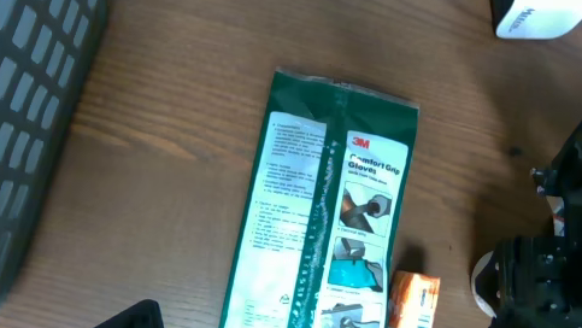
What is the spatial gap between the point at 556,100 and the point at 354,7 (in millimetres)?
242

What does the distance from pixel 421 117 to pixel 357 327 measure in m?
0.216

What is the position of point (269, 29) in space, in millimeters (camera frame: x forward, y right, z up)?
(408, -21, 136)

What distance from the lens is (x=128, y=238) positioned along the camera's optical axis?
0.359m

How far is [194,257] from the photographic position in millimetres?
358

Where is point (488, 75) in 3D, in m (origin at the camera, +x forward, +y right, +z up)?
(0.410, 0.213, 0.096)

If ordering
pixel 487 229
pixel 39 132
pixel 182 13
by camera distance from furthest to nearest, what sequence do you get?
pixel 182 13 > pixel 487 229 > pixel 39 132

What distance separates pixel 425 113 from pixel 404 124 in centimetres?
5.6

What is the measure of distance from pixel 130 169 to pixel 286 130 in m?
0.150

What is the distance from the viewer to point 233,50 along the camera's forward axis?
1.316 feet

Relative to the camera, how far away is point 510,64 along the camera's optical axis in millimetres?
414

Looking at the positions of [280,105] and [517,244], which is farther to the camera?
[280,105]

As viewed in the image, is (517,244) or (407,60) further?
(407,60)

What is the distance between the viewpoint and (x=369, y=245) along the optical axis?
322mm

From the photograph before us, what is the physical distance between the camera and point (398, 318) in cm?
30.9

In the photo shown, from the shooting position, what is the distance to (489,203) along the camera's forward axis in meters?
0.380

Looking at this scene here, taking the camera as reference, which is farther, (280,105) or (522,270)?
(280,105)

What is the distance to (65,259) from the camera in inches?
13.89

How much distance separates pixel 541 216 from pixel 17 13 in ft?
1.525

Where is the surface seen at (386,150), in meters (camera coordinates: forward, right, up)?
(0.345, 0.085, 0.012)

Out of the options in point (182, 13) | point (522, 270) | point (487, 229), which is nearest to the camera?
point (522, 270)

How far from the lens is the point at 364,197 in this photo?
1.085 ft

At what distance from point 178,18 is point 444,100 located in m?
0.281
